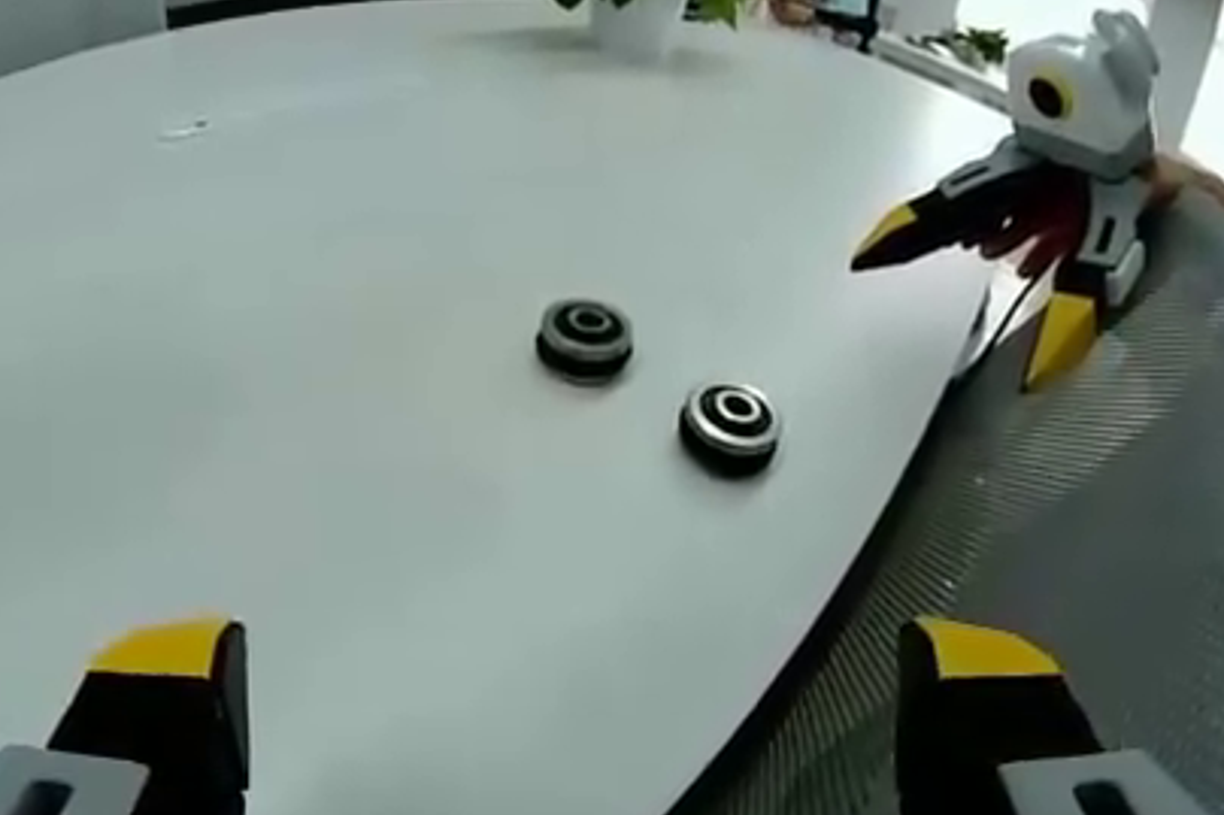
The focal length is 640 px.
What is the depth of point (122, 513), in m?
0.180
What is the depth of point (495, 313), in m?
0.315
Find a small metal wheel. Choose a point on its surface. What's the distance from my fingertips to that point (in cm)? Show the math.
Where the fingertips would meet: pixel (617, 639), depth ≈ 11.6 cm
Small metal wheel: pixel (728, 425), depth ≈ 25.0 cm
Forward = object depth - fingertip depth = 25.0 - 11.6 = 13.4 cm
Right of the fingertips ≈ 4.8 cm
Down from the fingertips ≈ -2.4 cm
Straight-line distance = √(forward² + right² + down²) = √(13.4² + 4.8² + (-2.4)²) = 14.4 cm
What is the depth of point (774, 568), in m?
0.218
